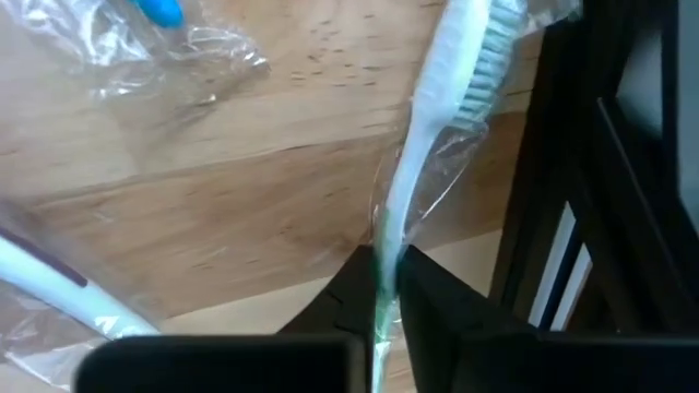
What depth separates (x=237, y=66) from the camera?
6.9cm

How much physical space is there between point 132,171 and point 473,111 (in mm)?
83

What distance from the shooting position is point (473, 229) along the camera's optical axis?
0.387 ft

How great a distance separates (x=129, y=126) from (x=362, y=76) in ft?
0.159

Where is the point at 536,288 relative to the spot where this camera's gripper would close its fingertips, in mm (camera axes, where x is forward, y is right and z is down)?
(9, 50, 13)

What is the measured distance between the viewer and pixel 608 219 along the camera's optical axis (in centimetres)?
8.4

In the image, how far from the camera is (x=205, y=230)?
85 mm

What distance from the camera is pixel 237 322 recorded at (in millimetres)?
103

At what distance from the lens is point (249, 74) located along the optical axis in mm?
71

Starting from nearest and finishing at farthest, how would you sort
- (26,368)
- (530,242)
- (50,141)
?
(50,141) < (26,368) < (530,242)

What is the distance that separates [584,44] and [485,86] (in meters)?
0.025

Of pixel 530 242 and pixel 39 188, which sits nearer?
pixel 39 188

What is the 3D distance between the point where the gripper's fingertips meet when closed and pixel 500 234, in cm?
4.3

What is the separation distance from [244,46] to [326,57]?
0.016 m

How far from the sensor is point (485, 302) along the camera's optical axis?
0.068 metres

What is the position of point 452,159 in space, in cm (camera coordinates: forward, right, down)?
(10.2, 2.8, -1.1)

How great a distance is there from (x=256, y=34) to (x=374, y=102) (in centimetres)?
2.9

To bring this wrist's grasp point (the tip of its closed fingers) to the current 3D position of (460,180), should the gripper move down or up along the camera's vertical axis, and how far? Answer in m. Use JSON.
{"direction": "up", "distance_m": 0.023}

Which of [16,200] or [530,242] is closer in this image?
[16,200]

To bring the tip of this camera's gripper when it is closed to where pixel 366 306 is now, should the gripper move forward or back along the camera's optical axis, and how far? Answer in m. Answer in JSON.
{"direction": "back", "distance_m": 0.042}

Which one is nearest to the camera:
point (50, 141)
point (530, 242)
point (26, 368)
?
point (50, 141)

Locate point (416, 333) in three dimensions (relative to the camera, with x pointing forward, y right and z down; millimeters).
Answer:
(79, 13, 31)

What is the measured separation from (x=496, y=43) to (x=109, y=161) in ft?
0.299

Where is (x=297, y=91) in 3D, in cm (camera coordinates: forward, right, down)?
(7.5, -1.3, -2.2)

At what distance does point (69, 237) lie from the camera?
0.249 feet

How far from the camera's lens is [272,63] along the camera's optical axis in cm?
7.1

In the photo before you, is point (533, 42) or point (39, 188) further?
point (533, 42)
